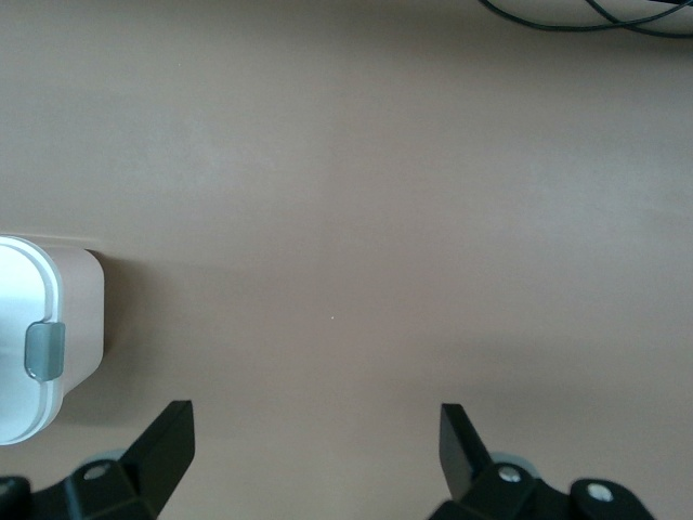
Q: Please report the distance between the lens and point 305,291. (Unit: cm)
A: 61.1 cm
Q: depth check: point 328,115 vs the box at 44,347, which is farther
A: Point 328,115
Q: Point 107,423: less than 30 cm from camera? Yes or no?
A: No
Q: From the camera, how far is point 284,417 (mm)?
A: 625 mm
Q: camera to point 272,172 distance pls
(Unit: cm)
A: 59.9 cm
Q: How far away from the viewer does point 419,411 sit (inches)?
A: 24.6 in
